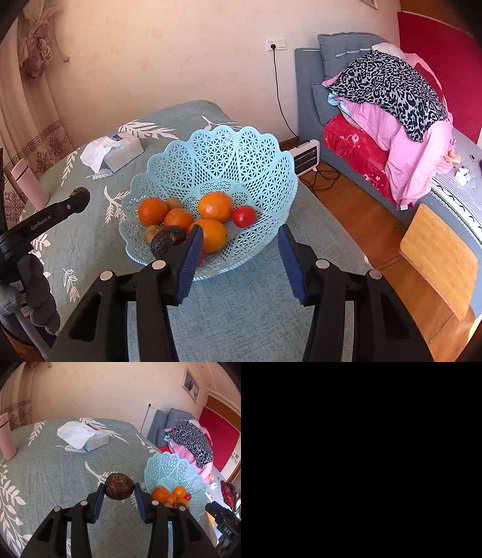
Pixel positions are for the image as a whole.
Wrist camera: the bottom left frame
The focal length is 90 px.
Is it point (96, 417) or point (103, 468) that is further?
point (96, 417)

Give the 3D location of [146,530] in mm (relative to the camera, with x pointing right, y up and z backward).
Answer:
(54, -138, -143)

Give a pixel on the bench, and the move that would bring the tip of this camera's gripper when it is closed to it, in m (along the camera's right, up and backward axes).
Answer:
(45, 467), offset (-0.192, 0.019, -0.054)

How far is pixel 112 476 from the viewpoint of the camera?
12.1 centimetres

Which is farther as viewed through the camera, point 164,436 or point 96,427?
point 164,436

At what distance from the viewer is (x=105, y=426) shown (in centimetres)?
42.6

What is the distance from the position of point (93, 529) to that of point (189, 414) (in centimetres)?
232.0

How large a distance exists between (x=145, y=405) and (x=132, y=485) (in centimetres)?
135.5

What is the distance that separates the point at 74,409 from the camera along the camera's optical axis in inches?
30.60

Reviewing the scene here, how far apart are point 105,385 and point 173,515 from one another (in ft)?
3.649

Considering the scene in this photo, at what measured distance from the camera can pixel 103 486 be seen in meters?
0.115

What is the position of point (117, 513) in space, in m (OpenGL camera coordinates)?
(-0.003, -0.103, -0.162)

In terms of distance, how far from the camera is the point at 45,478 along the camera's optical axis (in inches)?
6.57

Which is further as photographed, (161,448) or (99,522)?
(161,448)

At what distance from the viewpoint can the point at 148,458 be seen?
1.059 feet

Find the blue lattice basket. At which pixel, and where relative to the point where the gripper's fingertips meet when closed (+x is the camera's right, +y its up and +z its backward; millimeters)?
(180, 470), offset (206, 4, -130)

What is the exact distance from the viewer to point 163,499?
16.3 centimetres

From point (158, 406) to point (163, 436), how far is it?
0.508 metres

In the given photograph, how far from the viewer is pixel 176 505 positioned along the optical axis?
0.150m
